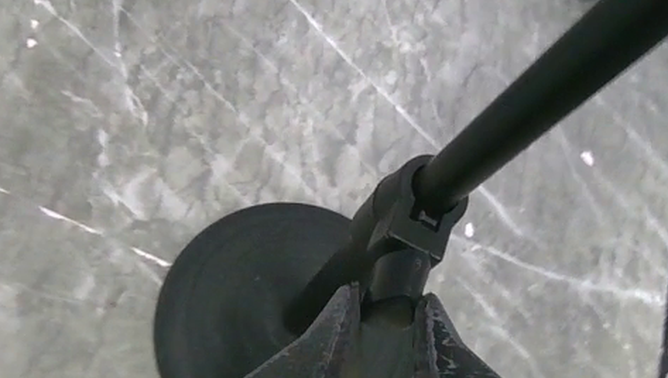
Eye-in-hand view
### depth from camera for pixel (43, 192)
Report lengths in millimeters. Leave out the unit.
275

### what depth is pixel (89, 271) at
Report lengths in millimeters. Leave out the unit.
265

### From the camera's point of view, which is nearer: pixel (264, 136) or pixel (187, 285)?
pixel (187, 285)

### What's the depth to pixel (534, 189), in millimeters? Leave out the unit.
347

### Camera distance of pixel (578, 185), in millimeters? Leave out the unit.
357

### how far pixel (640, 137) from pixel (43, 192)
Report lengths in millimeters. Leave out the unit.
349

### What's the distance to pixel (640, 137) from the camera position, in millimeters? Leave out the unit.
390

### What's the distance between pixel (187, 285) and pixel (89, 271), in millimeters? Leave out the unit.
39

